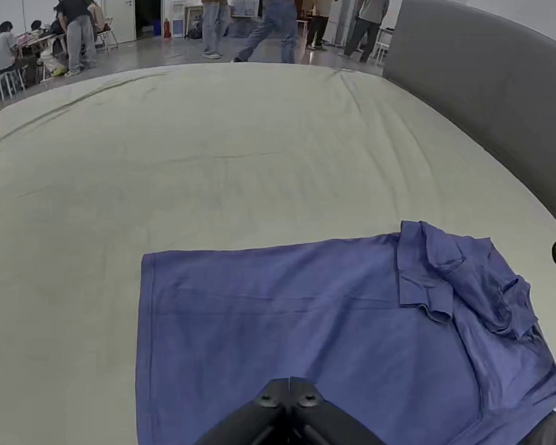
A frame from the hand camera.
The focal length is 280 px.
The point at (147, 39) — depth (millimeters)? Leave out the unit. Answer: 5036
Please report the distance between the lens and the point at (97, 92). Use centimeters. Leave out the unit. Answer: 79.5
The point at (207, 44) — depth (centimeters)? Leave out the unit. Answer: 438.2
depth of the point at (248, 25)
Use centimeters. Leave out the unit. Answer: 492.0
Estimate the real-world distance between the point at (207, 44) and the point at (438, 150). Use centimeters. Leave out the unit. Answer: 512.5
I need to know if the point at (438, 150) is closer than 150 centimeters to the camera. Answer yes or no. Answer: yes
